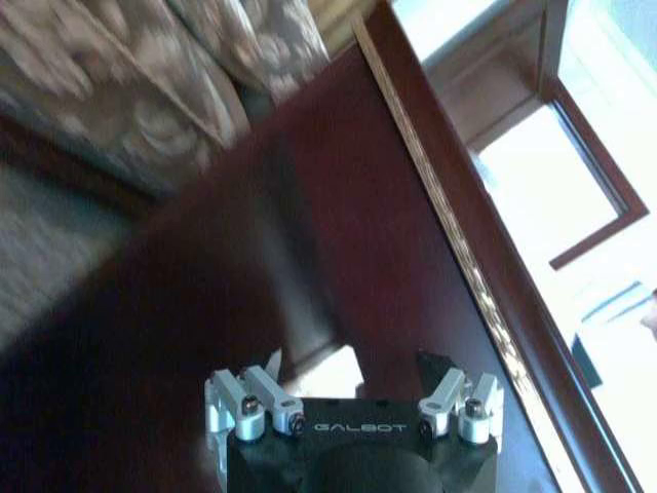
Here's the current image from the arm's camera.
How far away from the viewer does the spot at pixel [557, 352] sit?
The spot at pixel [557, 352] sits about 27.2 cm away.
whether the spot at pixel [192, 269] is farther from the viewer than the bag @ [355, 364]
Yes.
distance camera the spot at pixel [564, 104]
Maybe 241.9 cm.
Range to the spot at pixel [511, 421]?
The spot at pixel [511, 421] sits about 27.0 cm away.
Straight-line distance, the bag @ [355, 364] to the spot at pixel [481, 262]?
roughly 13.8 cm
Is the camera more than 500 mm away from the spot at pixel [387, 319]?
No.
